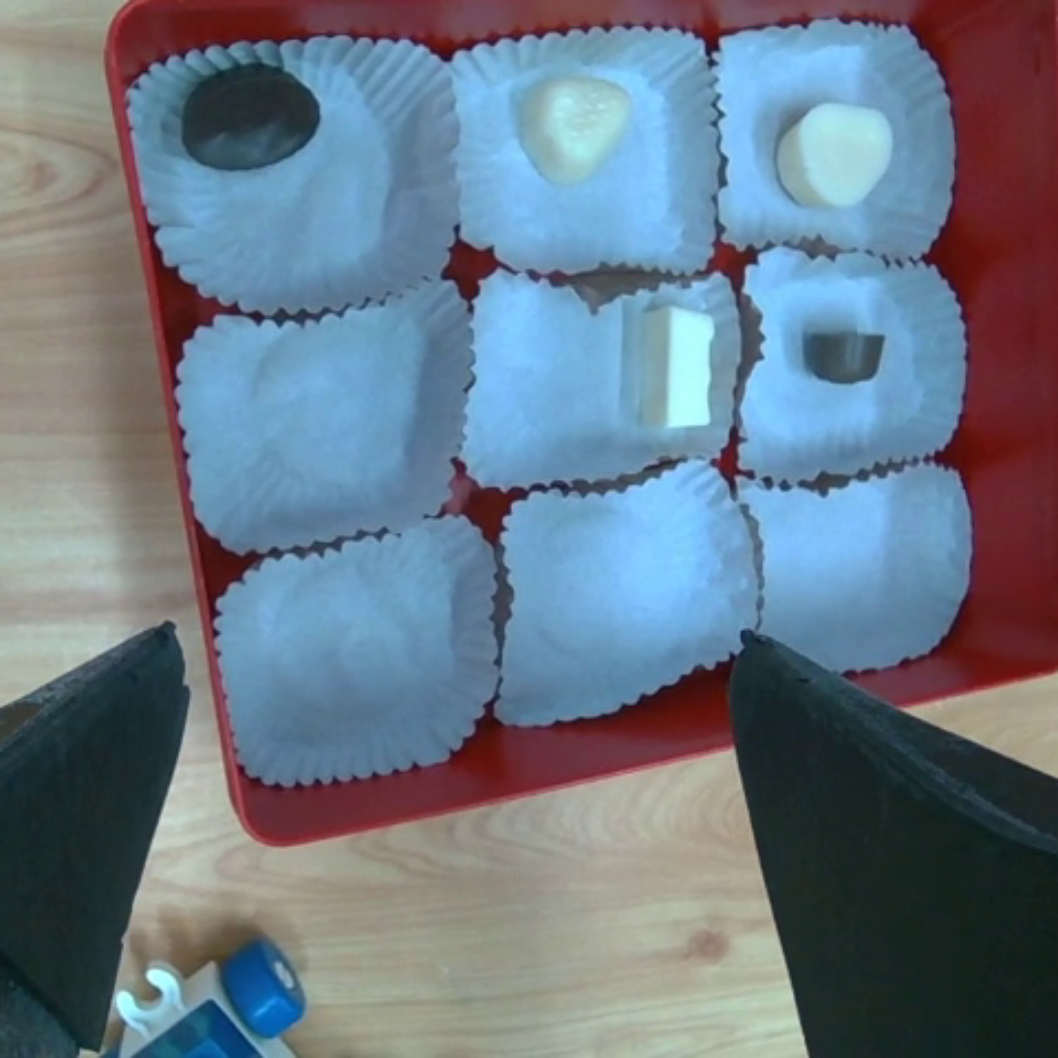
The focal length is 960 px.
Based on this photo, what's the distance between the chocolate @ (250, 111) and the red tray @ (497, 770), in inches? 8 inches.
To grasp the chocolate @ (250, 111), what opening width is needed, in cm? 4 centimeters.
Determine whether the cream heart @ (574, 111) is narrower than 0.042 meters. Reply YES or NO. YES.
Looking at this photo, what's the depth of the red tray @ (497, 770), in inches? 11 inches.
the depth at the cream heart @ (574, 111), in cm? 27 centimeters.
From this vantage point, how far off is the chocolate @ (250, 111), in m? 0.25 meters.
